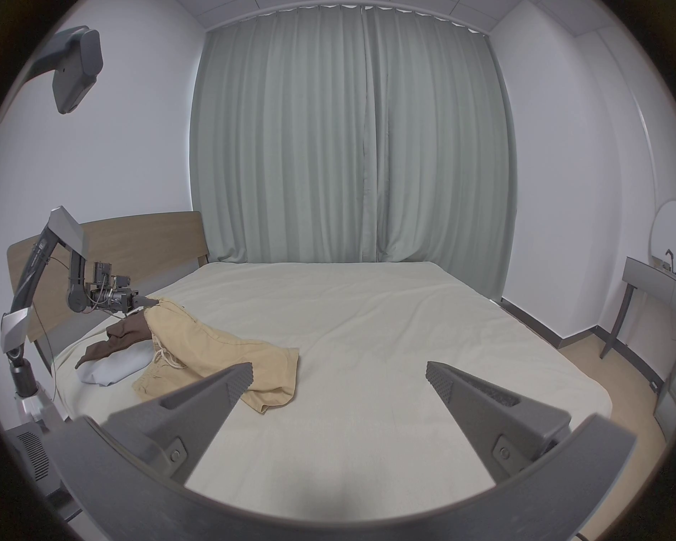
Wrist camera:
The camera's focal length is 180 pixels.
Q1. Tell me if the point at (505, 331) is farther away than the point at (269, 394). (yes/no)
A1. Yes.

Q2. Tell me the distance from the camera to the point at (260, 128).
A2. Approximately 117.3 centimetres.

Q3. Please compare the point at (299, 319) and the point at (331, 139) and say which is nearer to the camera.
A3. The point at (299, 319).

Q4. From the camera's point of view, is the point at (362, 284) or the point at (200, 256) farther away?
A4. The point at (200, 256).

